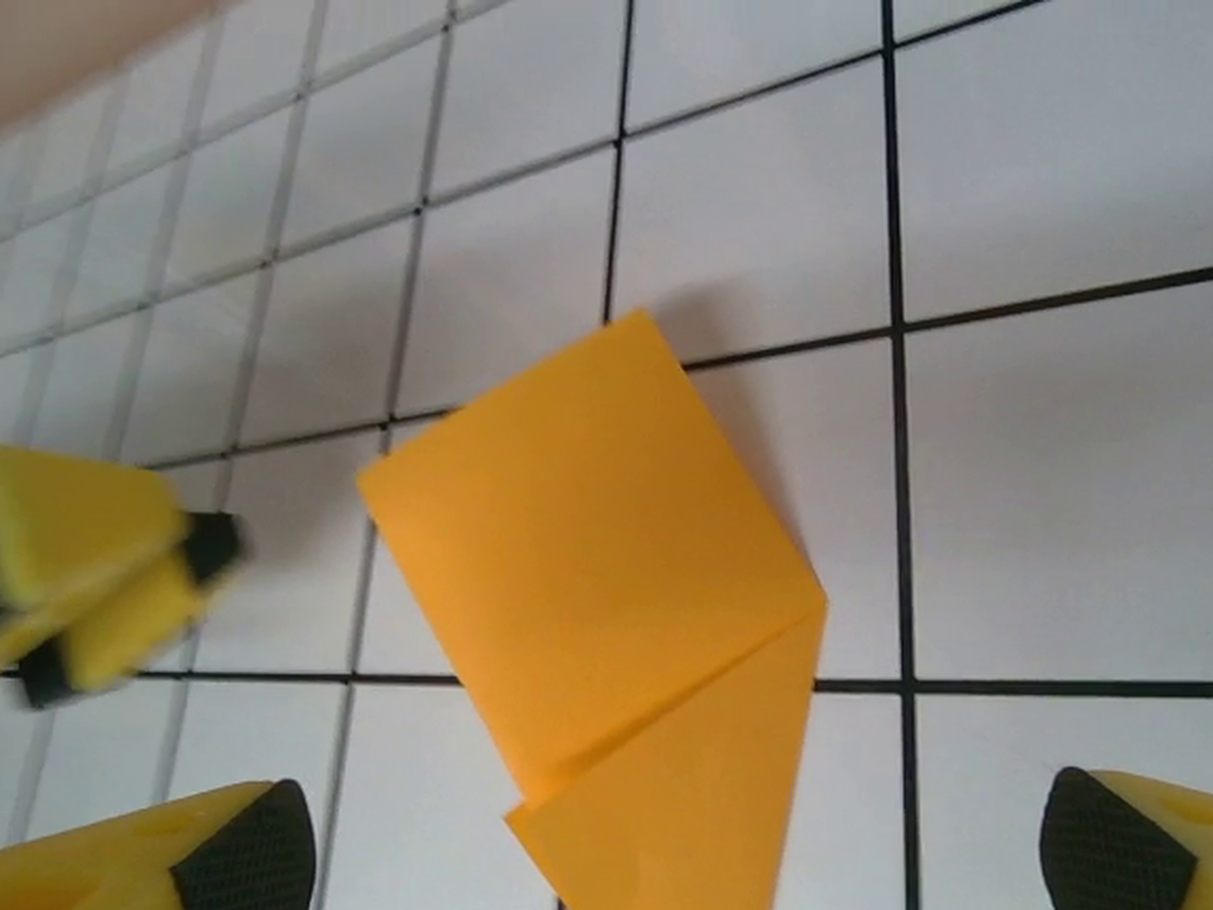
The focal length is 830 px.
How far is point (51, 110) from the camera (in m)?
0.593
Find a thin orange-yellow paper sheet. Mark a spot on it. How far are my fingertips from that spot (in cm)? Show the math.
Where the fingertips would meet: at (676, 821), depth ≈ 9.3 cm
Thin orange-yellow paper sheet: at (613, 590), depth ≈ 22.9 cm
Ahead = object depth − fingertip depth = 22.9 − 9.3 = 13.6 cm
Right of the fingertips ≈ -1.4 cm
Down from the fingertips ≈ -1.3 cm
Distance = √(ahead² + right² + down²) = √(13.6² + (-1.4)² + (-1.3)²) = 13.7 cm
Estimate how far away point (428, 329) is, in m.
0.333
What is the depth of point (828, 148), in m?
0.264
